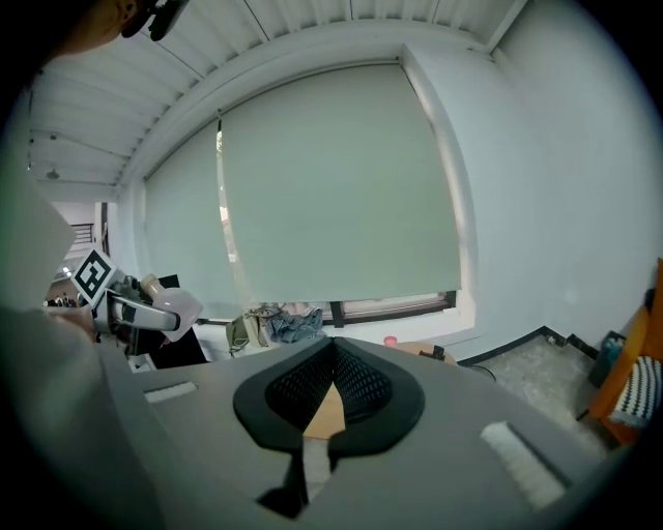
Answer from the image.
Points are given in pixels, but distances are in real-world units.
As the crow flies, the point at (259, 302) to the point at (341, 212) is 977 mm.
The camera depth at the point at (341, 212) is 985 mm.
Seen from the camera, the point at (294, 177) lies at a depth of 1004 mm.
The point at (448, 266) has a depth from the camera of 886 mm.
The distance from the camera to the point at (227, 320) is 1410 mm.
